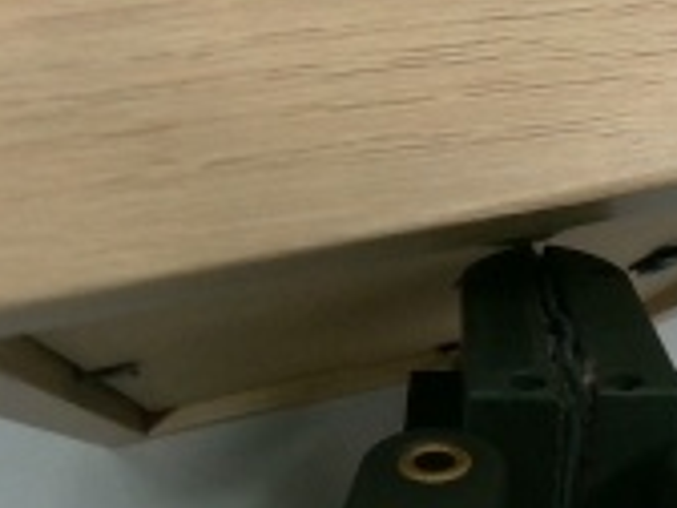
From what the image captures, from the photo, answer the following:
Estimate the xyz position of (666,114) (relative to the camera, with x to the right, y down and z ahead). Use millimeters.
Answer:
(27, -11, 68)

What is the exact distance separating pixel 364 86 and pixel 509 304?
2.6 cm

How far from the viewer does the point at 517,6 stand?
0.07 m

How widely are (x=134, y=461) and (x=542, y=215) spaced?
0.13 meters

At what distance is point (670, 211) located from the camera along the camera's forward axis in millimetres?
81

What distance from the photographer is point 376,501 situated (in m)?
0.06

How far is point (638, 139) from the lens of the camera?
0.07 metres

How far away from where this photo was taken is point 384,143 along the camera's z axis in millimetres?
66

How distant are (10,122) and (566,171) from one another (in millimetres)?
41

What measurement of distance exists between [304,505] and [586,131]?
0.12 m

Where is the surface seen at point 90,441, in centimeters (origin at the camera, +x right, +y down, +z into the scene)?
(-4.5, 3.4, 16.5)

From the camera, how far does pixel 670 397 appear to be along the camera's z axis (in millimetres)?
70

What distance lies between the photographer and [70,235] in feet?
0.21

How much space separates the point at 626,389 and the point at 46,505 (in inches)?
5.23

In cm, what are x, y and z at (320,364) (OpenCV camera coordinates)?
(-0.3, 2.0, 15.8)

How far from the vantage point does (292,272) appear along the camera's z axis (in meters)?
0.07

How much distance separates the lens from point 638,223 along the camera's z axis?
84mm

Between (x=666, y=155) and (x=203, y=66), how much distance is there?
0.04 m
